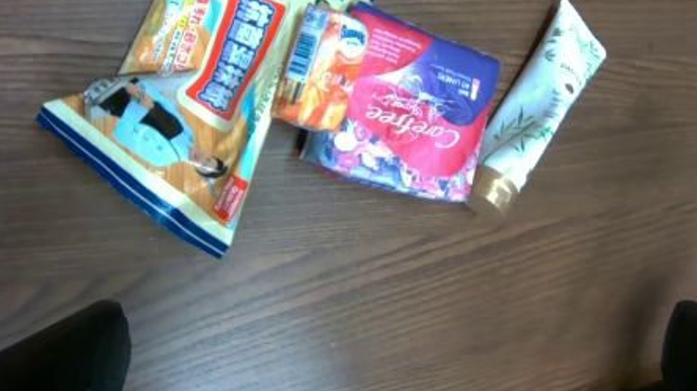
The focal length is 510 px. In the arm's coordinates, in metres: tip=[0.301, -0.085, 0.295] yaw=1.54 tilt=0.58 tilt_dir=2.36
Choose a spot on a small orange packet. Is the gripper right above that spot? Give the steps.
Small orange packet: pixel (314, 66)
Where the gripper would land: (221, 185)
Offset right in the image ≈ 0.051 m
Offset up in the image ≈ 0.075 m
Image right, in the arm's axes = (cos(yaw), sin(yaw)) = (cos(1.54), sin(1.54)) = (0.031, 1.000)
Image up, in the arm's axes = (-sin(yaw), cos(yaw)) = (-1.000, 0.031)
Move = offset right × image right + offset up × image up = 0.051 × (0.031, 1.000) + 0.075 × (-1.000, 0.031) = (-0.073, 0.053) m
New position = tip + move = (0.301, -0.085) + (-0.073, 0.053) = (0.228, -0.032) m
Length of the move = √((-0.073)² + 0.053²) = 0.090 m
Lined up (within 0.02 m)? 0.090 ≥ 0.02, so no
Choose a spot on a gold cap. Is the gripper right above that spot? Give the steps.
Gold cap: pixel (495, 192)
Where the gripper would land: (221, 185)
Offset right in the image ≈ 0.214 m
Offset up in the image ≈ -0.014 m
Image right, in the arm's axes = (cos(yaw), sin(yaw)) = (cos(1.54), sin(1.54)) = (0.031, 1.000)
Image up, in the arm's axes = (-sin(yaw), cos(yaw)) = (-1.000, 0.031)
Move = offset right × image right + offset up × image up = 0.214 × (0.031, 1.000) + (-0.014) × (-1.000, 0.031) = (0.021, 0.214) m
New position = tip + move = (0.301, -0.085) + (0.021, 0.214) = (0.322, 0.129) m
Length of the move = √(0.021² + 0.214²) = 0.215 m
Lined up (within 0.02 m)? 0.215 ≥ 0.02, so no
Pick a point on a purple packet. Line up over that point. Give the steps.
Purple packet: pixel (408, 104)
Where the gripper would land: (221, 185)
Offset right in the image ≈ 0.128 m
Offset up in the image ≈ 0.055 m
Image right, in the arm's axes = (cos(yaw), sin(yaw)) = (cos(1.54), sin(1.54)) = (0.031, 1.000)
Image up, in the arm's axes = (-sin(yaw), cos(yaw)) = (-1.000, 0.031)
Move = offset right × image right + offset up × image up = 0.128 × (0.031, 1.000) + 0.055 × (-1.000, 0.031) = (-0.051, 0.130) m
New position = tip + move = (0.301, -0.085) + (-0.051, 0.130) = (0.250, 0.045) m
Length of the move = √((-0.051)² + 0.130²) = 0.140 m
Lined up before the move (within 0.02 m)? 0.140 ≥ 0.02, so no
